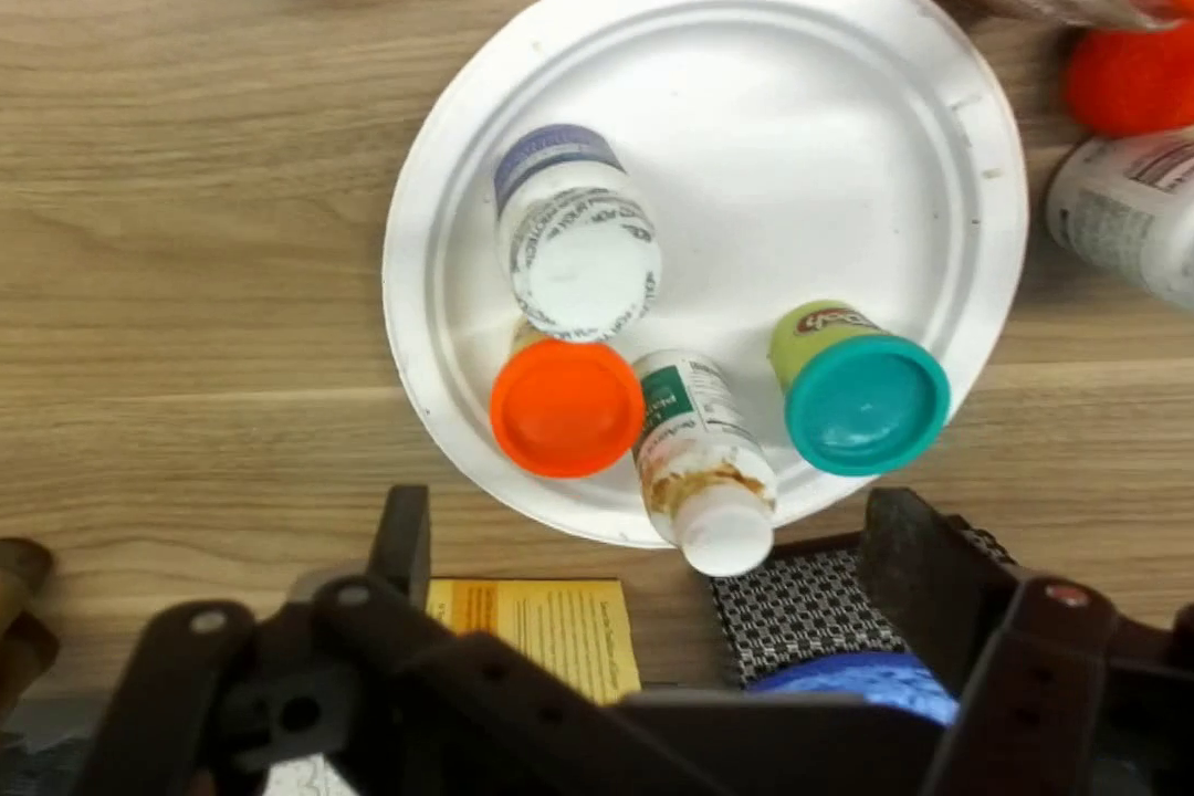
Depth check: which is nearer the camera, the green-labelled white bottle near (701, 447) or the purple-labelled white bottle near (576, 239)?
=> the purple-labelled white bottle
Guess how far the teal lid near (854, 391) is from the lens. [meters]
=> 0.266 meters
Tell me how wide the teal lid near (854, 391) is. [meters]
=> 0.052 meters
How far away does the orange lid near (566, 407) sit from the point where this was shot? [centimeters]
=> 26.8 centimeters
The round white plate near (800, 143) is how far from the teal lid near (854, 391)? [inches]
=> 3.4 inches
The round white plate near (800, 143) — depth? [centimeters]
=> 27.5 centimeters
